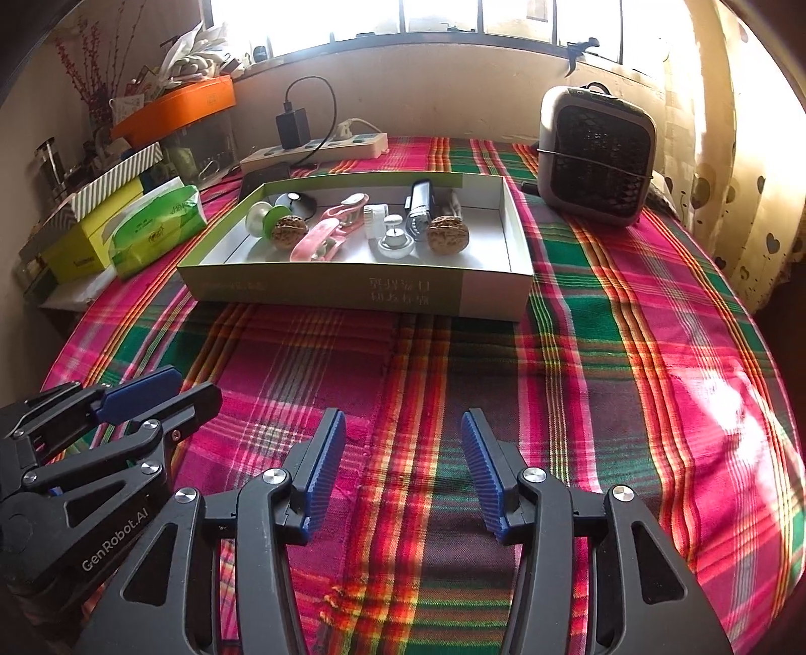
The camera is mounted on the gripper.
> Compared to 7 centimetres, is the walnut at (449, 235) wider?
No
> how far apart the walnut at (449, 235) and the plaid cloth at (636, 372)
As the crow flies, the walnut at (449, 235) to the plaid cloth at (636, 372) is 15.0 centimetres.
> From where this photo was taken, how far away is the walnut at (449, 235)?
The distance from the camera to the walnut at (449, 235) is 20.1 centimetres.
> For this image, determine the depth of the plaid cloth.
In camera coordinates, the plaid cloth has a depth of 14.2 centimetres.
